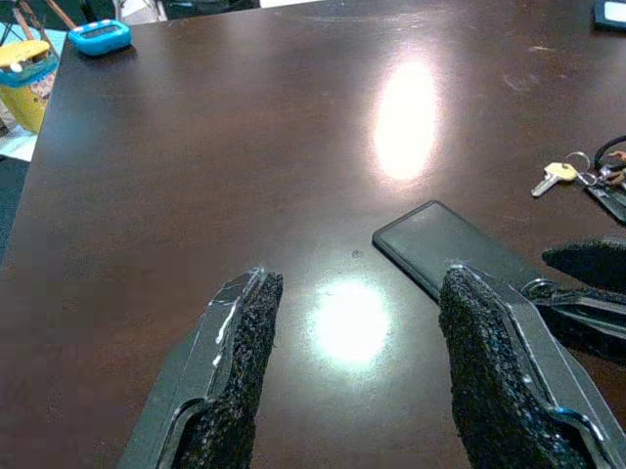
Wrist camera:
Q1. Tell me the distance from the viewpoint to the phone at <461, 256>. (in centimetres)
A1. approx. 24.7 centimetres

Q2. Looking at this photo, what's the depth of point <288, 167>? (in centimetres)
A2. approx. 32.4 centimetres

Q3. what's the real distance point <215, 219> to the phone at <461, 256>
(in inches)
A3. approx. 6.6 inches

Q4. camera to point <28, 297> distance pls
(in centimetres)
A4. approx. 24.3 centimetres

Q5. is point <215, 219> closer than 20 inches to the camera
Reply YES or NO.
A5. YES

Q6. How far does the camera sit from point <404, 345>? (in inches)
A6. approx. 8.4 inches

